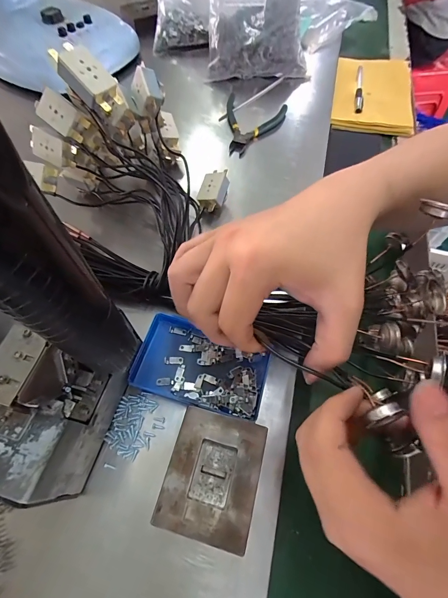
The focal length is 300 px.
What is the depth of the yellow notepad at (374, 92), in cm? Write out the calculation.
Endpoints: (333, 97), (413, 97)
True span: about 13.9 cm
Span in pixels = 413 - 333 = 80 px
Distance from the camera = focal length * true span / span in pixels = 300 * 13.9 / 80 = 52.1 cm
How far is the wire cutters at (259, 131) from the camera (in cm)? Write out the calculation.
Endpoints: (231, 92), (231, 155)
True span: about 9.1 cm
Span in pixels = 155 - 92 = 63 px
Distance from the camera = focal length * true span / span in pixels = 300 * 9.1 / 63 = 43.3 cm
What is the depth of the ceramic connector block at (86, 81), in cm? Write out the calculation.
Endpoints: (51, 49), (109, 111)
True span: about 6.9 cm
Span in pixels = sqrt((109 - 51)^2 + (111 - 49)^2) = 85 px
Distance from the camera = focal length * true span / span in pixels = 300 * 6.9 / 85 = 24.4 cm
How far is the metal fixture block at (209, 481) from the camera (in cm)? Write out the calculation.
Endpoints: (237, 418), (197, 541)
True span: about 9.6 cm
Span in pixels = sqrt((237 - 197)^2 + (541 - 418)^2) = 129 px
Distance from the camera = focal length * true span / span in pixels = 300 * 9.6 / 129 = 22.3 cm
